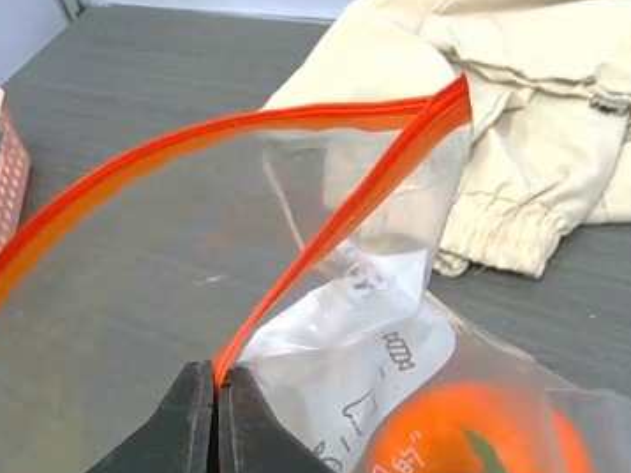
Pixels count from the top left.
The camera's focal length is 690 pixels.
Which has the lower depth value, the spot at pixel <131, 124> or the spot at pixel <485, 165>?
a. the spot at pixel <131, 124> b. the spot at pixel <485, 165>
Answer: b. the spot at pixel <485, 165>
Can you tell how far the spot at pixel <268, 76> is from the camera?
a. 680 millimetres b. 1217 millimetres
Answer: a. 680 millimetres
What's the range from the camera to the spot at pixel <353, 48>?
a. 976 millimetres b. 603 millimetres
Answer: b. 603 millimetres
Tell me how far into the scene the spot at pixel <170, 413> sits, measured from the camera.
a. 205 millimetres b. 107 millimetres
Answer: b. 107 millimetres
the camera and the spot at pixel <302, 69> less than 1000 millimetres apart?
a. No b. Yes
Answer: b. Yes
